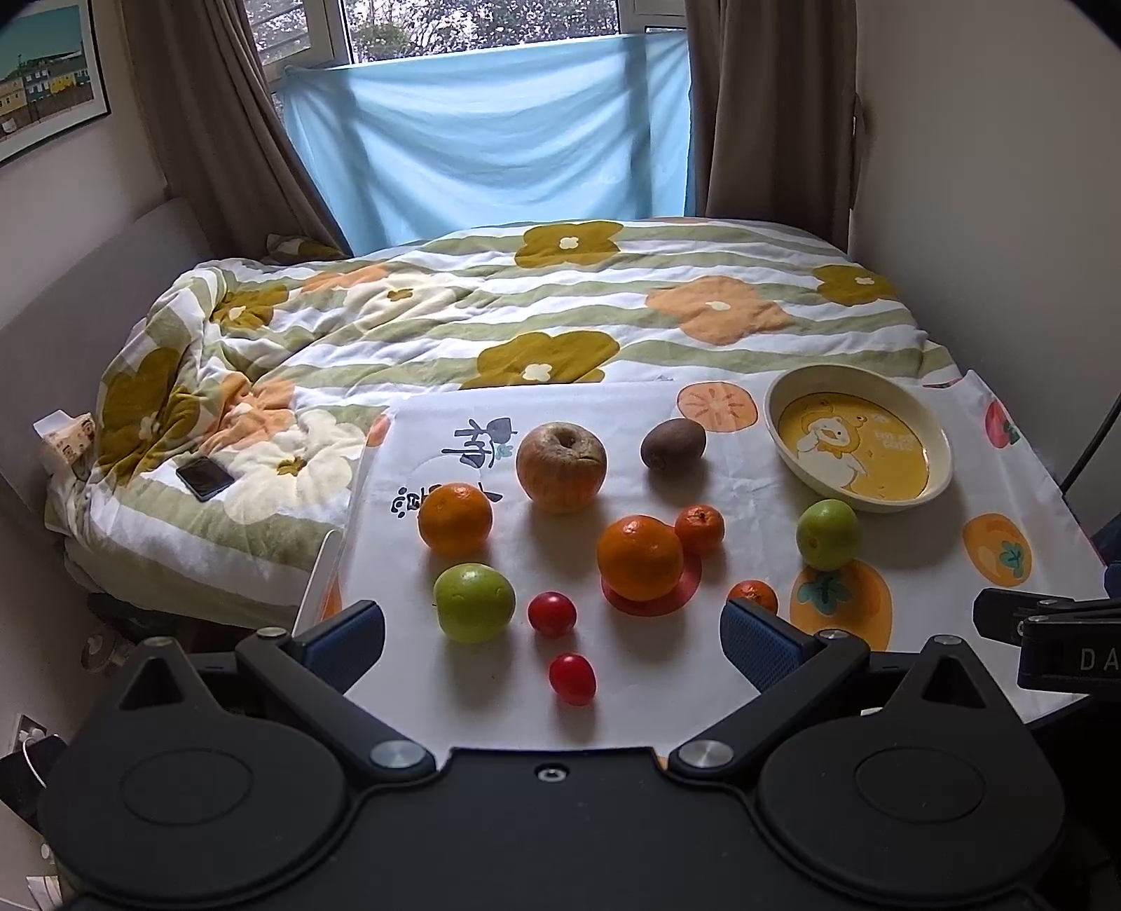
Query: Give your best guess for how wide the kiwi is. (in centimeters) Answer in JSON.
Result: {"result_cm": 5.8}
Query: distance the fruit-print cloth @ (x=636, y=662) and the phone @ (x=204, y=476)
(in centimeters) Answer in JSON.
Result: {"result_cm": 85.6}
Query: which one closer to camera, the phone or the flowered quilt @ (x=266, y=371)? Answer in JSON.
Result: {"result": "phone"}
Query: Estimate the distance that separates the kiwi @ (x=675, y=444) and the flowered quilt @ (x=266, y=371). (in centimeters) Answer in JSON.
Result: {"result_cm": 98.7}
